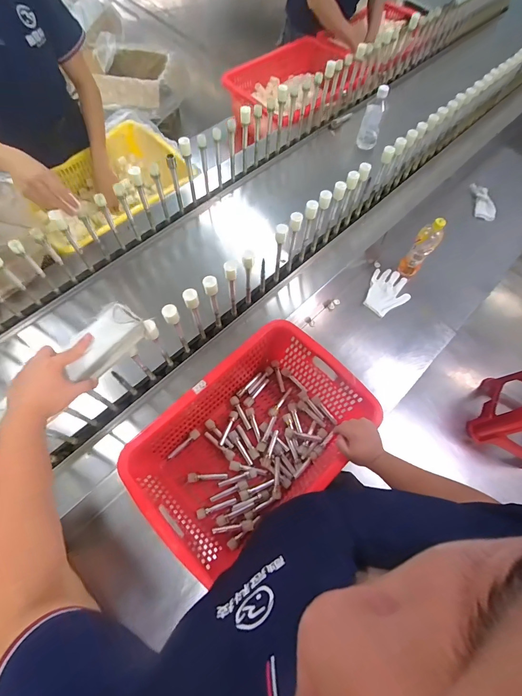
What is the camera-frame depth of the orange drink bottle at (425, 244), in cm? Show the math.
Edge pixels: (444, 218), (400, 274)
Actual size across the line of sight ~ 22.2 cm
Size in the image = sqrt((444 - 400)**2 + (274 - 218)**2) = 71 px
Focal length ~ 330 px
Distance from the camera = focal length * actual size / size in the image = 330 * 22.2 / 71 = 103.2 cm
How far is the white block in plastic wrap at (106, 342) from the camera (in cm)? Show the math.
Edge pixels: (69, 377), (135, 313)
Actual size across the line of sight ~ 15.5 cm
Size in the image = sqrt((135 - 69)**2 + (377 - 313)**2) = 92 px
Distance from the camera = focal length * actual size / size in the image = 330 * 15.5 / 92 = 55.6 cm
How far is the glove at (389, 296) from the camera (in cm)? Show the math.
Edge pixels: (379, 269), (379, 317)
Actual size across the line of sight ~ 15.9 cm
Size in the image = 317 - 269 = 48 px
Distance from the camera = focal length * actual size / size in the image = 330 * 15.9 / 48 = 109.3 cm
